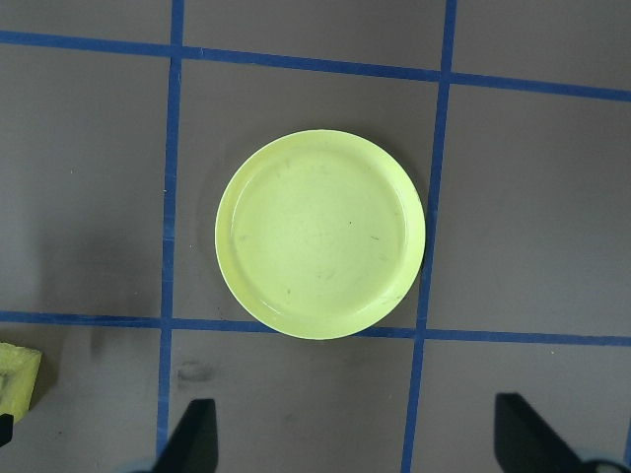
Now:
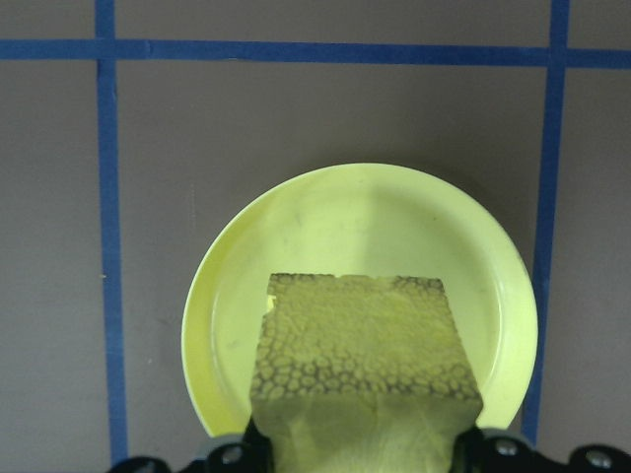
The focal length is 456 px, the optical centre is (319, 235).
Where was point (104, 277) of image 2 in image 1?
[165, 191]
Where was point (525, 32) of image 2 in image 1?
[427, 60]
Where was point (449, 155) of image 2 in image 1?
[379, 130]
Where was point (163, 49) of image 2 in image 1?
[211, 54]
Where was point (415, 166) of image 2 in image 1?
[359, 135]
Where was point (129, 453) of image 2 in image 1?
[173, 305]
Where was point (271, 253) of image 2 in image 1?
[270, 183]
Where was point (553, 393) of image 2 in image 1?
[436, 281]
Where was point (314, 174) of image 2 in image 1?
[298, 135]
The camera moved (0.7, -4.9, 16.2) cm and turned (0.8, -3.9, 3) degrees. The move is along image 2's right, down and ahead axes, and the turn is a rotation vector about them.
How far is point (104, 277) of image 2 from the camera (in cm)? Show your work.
Same point in image 1: (165, 191)
Lens distortion: small
With the camera's turn undone = (165, 191) rotated by (-0.8, 3.9, -3) degrees = (197, 205)
Shift in x = 197 - 104 = 93 px
Pixels from centre = 197 - 319 = -122 px
Depth = (focal length * move right - pixels from centre * move ahead) / shift = (456 * 0.7 - (-122) * 16.2) / 93 = (319.2 - (-1976.4)) / 93 = 2295.6 / 93 = 24.7 cm
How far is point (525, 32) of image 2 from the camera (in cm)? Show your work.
Same point in image 1: (427, 60)
Lens distortion: small
With the camera's turn undone = (427, 60) rotated by (-0.8, 3.9, -3) degrees = (450, 58)
Shift in x = 450 - 525 = -75 px
Pixels from centre = 450 - 319 = 131 px
Depth = (focal length * move right - pixels from centre * move ahead) / shift = (456 * 0.7 - 131 * 16.2) / (-75) = (319.2 - 2122.2) / (-75) = -1803 / (-75) = 24.0 cm
